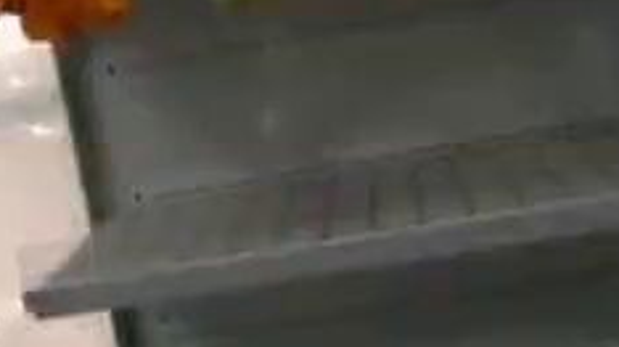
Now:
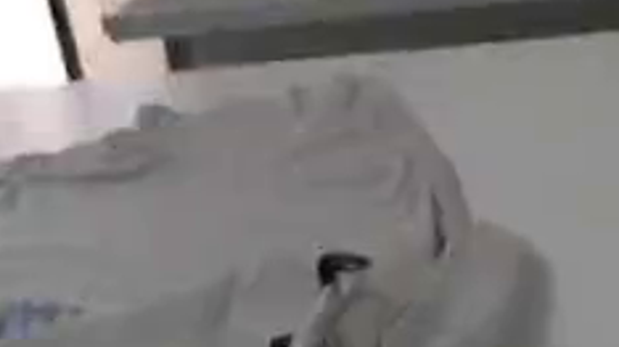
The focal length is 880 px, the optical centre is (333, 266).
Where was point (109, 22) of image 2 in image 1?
[33, 297]
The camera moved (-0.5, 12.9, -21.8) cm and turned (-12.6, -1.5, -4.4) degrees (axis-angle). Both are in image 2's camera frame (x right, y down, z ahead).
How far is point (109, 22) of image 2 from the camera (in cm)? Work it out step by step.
In image 1: (33, 297)
Lens distortion: small
With the camera's turn undone = (33, 297) rotated by (12.6, 1.5, 4.4) degrees = (59, 80)
Shift in y = 80 - 22 = 58 px
Pixels from centre = 80 - 266 = -186 px
Depth = (focal length * move down - pixels from centre * move ahead) / shift = (880 * 12.9 - (-186) * (-21.8)) / 58 = (11352 - 4054.8) / 58 = 7297.2 / 58 = 125.8 cm
